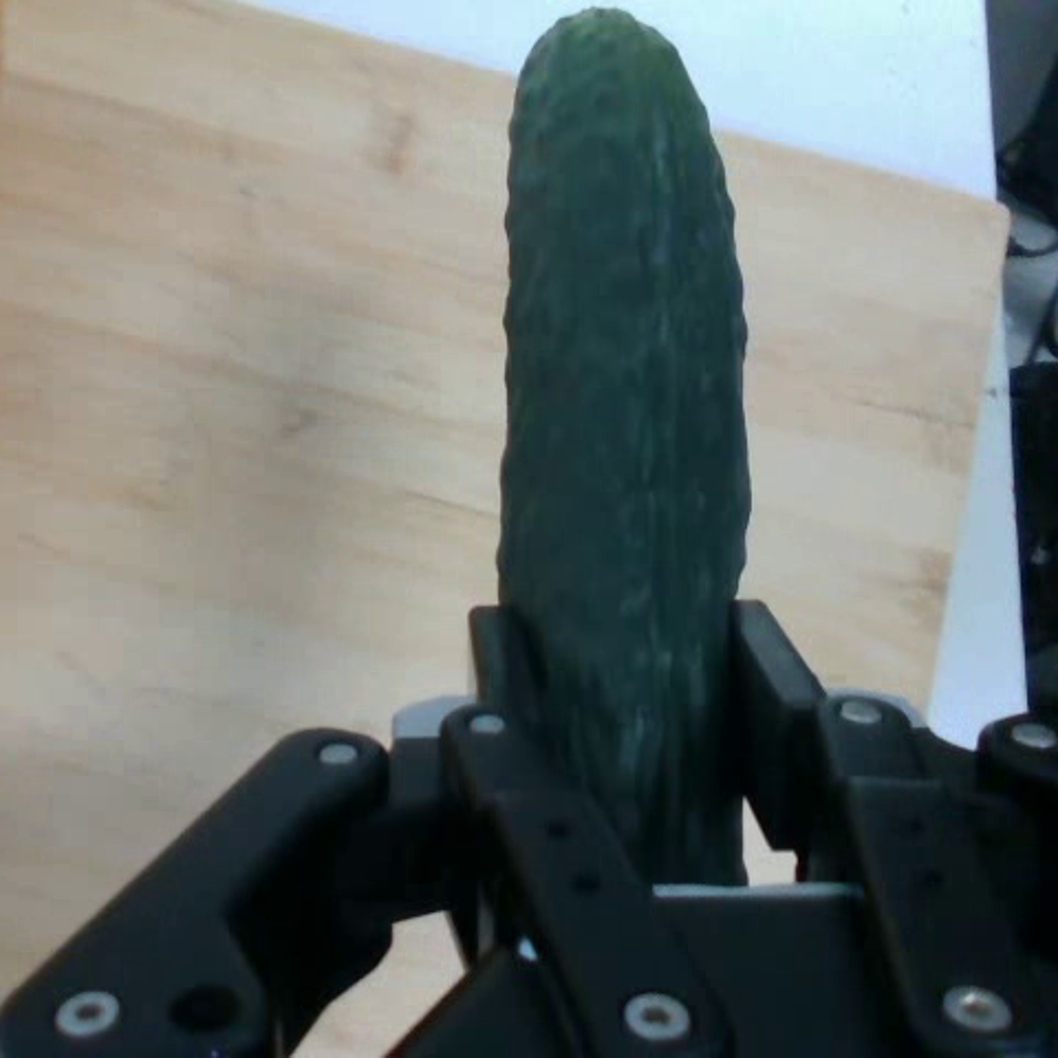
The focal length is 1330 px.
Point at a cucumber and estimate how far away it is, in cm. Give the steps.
Location: (622, 479)
Opposite edges: (507, 444), (745, 447)
Span in pixels = sqrt((745 - 507)^2 + (447 - 444)^2) = 238 px
Physical span: about 3.3 cm
Depth = focal length * physical span / span in pixels = 1330 * 3.3 / 238 = 18.4 cm
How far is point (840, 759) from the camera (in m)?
0.137
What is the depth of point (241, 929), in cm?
11.7
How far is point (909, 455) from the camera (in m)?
0.392
